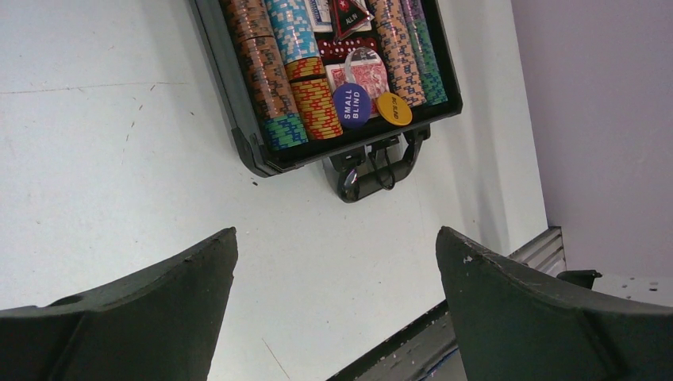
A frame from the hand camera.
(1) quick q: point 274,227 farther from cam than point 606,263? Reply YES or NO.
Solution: NO.
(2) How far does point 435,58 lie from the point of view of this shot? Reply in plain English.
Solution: Judging by eye, point 435,58 is 454 mm from the camera.
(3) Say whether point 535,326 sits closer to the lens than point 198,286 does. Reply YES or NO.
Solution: YES.
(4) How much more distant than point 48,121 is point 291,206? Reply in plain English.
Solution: Seen from the camera, point 291,206 lies further off than point 48,121 by about 116 mm.
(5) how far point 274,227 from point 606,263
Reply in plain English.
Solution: Taking depth into account, point 274,227 and point 606,263 are 773 mm apart.
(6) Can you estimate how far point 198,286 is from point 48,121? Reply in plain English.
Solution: The actual distance between point 48,121 and point 198,286 is close to 211 mm.
